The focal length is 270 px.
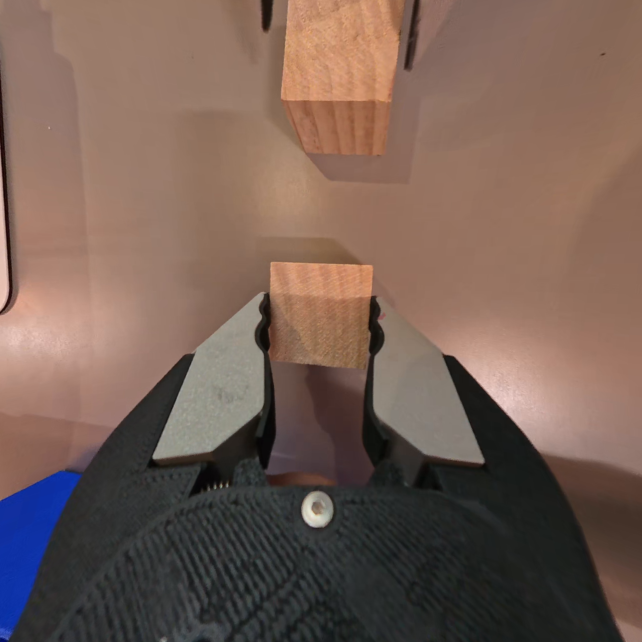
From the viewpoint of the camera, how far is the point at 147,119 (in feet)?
0.612

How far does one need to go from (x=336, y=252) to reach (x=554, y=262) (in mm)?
129

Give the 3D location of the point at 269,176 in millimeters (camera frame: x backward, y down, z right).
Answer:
(-178, -96, -34)

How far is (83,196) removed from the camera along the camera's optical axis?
202 millimetres

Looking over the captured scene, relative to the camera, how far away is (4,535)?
6.59 inches

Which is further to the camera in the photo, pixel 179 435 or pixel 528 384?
pixel 528 384

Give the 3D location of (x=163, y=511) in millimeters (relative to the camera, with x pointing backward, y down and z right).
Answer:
(-53, 37, -31)

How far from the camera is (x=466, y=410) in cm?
7.3

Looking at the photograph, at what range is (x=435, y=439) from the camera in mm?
66

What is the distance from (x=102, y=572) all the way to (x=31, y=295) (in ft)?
0.908

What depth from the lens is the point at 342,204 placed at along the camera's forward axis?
173 millimetres

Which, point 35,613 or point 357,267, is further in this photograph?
point 357,267

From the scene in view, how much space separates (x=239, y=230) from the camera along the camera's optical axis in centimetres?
18.6

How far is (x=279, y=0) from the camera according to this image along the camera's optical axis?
0.536ft

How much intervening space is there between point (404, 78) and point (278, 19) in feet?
0.283

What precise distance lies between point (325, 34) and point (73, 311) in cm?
25.3

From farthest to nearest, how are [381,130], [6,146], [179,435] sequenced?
[6,146]
[381,130]
[179,435]

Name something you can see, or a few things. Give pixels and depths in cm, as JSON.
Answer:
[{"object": "grey-brown table", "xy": [139, 208], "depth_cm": 19.6}]
